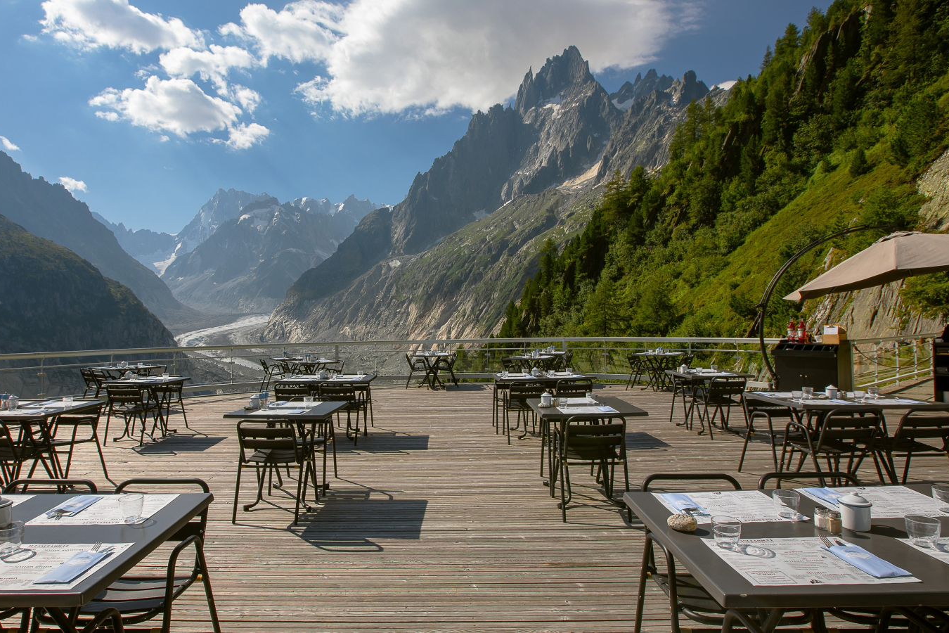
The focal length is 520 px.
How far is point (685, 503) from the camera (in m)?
2.076
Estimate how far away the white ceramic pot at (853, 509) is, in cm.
172.7
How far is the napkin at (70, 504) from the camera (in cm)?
215.1
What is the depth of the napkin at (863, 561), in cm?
148.7
